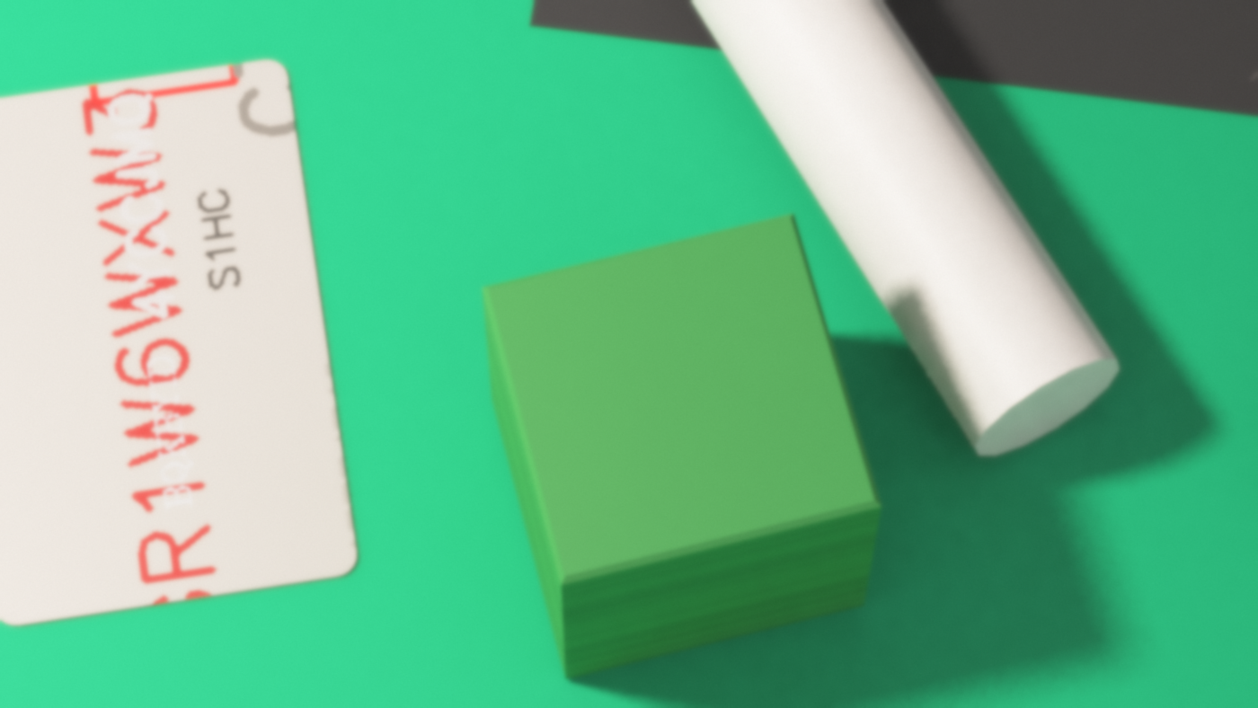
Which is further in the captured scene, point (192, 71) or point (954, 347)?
point (192, 71)

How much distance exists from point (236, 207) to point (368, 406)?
3.9 cm

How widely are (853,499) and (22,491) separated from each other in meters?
0.131

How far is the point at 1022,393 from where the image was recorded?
1.928 ft

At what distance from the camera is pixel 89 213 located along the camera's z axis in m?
0.624

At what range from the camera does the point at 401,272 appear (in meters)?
0.621

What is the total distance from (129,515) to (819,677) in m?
0.106

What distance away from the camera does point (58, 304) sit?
0.618 meters

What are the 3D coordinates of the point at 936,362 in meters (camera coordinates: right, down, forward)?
(0.045, 0.001, 0.597)

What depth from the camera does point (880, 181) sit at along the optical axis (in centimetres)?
60.1

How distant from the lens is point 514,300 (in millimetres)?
570

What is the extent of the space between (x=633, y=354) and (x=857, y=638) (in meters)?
0.063

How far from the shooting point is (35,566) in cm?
60.3

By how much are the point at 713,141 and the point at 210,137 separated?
0.256 feet

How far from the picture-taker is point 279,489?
1.992ft

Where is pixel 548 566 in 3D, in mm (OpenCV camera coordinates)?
(-11, 30, 572)

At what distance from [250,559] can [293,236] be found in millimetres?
53

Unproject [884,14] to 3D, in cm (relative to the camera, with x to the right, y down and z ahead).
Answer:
(3.9, -5.2, 61.5)

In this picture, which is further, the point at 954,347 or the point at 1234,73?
the point at 1234,73

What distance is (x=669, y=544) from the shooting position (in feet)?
1.826
